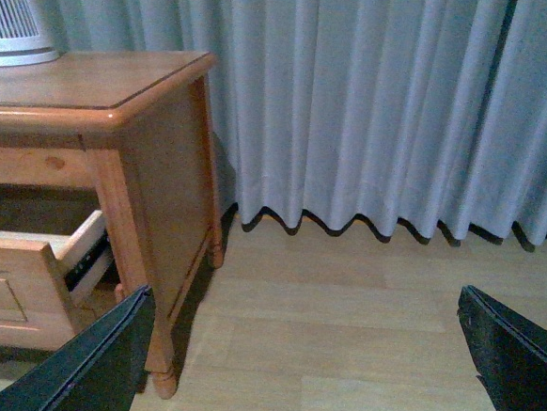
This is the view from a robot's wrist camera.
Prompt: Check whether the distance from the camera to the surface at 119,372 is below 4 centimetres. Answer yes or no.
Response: no

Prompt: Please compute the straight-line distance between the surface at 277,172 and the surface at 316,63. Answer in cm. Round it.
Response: ~29 centimetres

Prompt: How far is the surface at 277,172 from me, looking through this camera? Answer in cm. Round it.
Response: ~100 centimetres

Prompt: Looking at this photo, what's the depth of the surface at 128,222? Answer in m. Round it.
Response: ~0.43 metres

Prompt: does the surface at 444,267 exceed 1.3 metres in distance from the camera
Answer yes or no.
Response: no

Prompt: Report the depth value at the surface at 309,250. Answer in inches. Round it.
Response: ~40 inches

